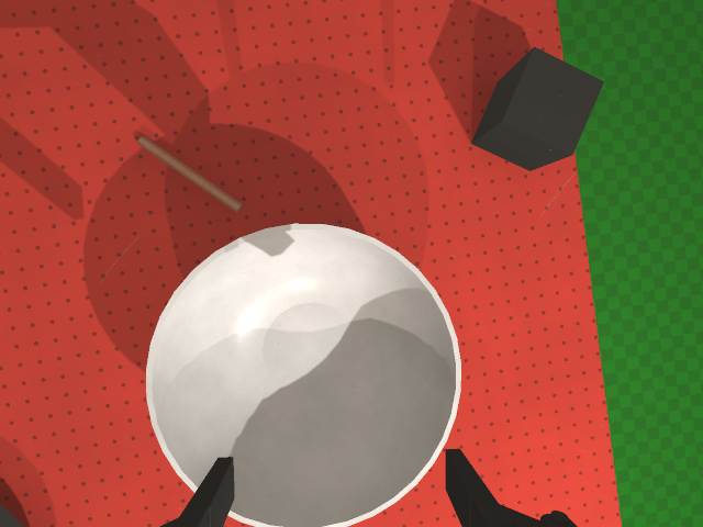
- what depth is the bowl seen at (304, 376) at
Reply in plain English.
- About 0.265 m from the camera.
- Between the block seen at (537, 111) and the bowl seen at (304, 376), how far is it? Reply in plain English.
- It's about 0.222 m.
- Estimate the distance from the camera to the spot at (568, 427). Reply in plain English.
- Looks like 0.285 m.
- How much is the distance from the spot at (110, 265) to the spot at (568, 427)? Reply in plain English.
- Somewhere around 0.344 m.
